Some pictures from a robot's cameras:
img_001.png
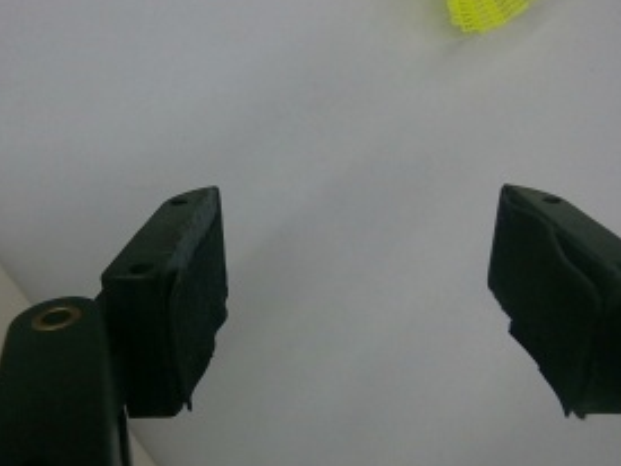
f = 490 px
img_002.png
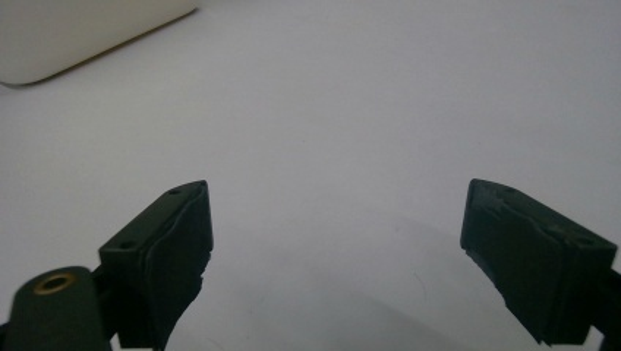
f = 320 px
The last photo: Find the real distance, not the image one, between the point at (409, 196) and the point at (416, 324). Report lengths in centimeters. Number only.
6.3
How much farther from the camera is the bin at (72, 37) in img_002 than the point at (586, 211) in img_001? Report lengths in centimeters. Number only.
7.3
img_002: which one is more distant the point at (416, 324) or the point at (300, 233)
point at (300, 233)
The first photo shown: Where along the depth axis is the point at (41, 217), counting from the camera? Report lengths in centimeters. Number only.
22.1
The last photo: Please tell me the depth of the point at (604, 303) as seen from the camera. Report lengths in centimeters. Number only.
6.0
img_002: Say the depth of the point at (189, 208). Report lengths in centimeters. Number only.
8.2
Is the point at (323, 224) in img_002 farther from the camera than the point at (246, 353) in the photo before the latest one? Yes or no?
No.
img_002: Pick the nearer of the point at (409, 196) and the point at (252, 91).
point at (409, 196)
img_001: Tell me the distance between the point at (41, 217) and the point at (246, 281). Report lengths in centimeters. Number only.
9.6
